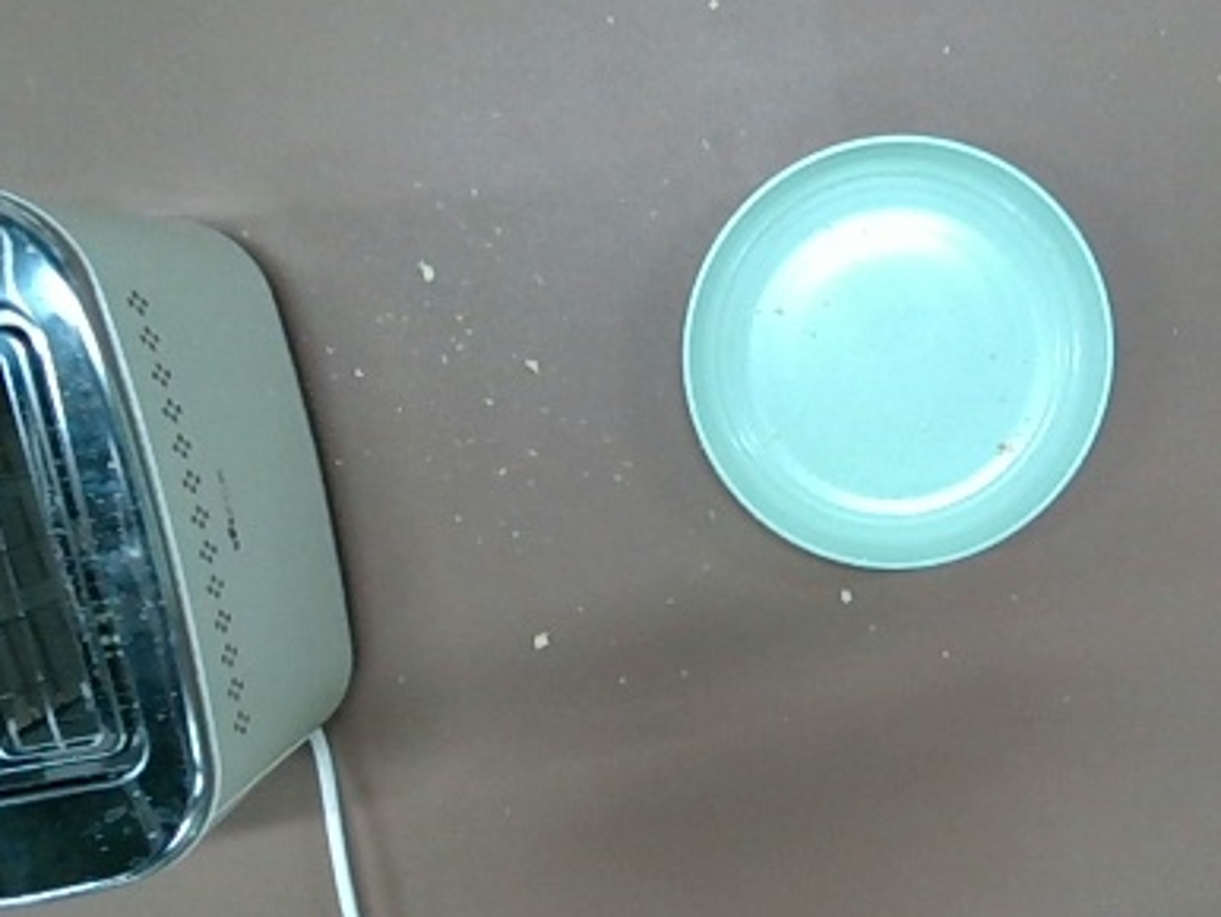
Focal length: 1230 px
Estimate depth: the toaster. (Unit: m) Roughly is fine.
0.40 m
Would a ruler show the blue plate at (896, 343) as wider than 0.1 m? Return a boolean.
True
Estimate how far from the lens the blue plate at (896, 343) is. (Unit: m) Roughly is fine.
0.59 m
